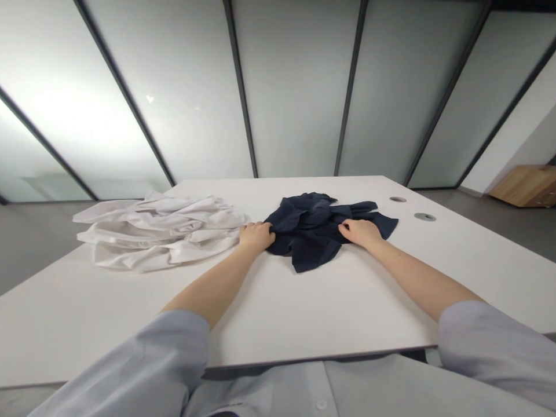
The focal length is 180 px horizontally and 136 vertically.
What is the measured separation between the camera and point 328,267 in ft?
1.350

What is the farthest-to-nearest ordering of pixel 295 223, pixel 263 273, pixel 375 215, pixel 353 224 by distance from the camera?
pixel 375 215
pixel 295 223
pixel 353 224
pixel 263 273

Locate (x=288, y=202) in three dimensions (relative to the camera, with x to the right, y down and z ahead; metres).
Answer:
(0.042, -0.033, 0.705)

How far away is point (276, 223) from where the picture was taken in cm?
57.2

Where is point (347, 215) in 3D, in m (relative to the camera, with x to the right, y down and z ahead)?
(0.229, 0.030, 0.572)

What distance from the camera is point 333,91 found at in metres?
1.656

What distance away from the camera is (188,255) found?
1.538 feet

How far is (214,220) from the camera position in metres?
0.527

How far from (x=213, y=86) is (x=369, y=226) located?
2.052m

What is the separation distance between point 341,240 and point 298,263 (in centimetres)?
15.1

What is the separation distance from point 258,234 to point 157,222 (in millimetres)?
233

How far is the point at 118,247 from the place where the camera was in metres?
0.512

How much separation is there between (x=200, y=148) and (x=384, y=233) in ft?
7.212

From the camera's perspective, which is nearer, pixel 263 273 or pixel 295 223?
pixel 263 273

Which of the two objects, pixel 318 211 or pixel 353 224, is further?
pixel 318 211

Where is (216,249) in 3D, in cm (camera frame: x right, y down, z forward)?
(-16.0, 14.4, 49.2)

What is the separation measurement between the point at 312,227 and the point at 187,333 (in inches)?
15.39

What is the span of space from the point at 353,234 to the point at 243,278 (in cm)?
29.9

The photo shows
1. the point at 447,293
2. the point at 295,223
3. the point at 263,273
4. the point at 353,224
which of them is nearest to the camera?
the point at 447,293

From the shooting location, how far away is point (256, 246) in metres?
0.435

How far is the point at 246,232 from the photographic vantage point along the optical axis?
0.493 metres

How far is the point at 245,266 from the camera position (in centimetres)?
39.8

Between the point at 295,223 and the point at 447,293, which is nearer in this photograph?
the point at 447,293
